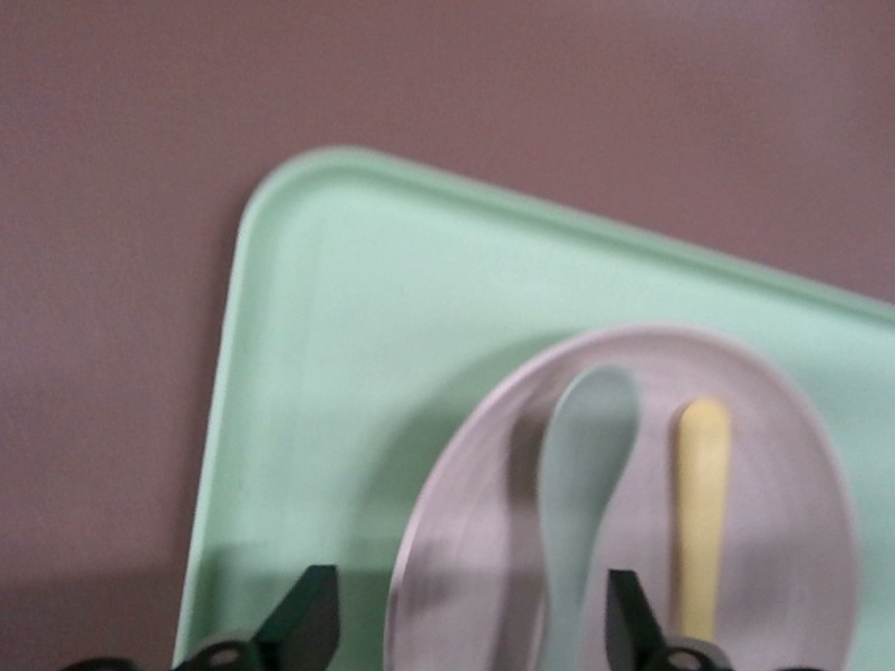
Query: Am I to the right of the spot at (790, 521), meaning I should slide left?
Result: no
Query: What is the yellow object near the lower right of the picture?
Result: A utensil handle
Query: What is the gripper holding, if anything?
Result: Nothing that can be seen
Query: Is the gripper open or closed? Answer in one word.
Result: Open
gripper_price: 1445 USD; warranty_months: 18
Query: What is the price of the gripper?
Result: 1445 USD
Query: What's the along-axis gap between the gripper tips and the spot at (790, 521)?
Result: 9.0 cm
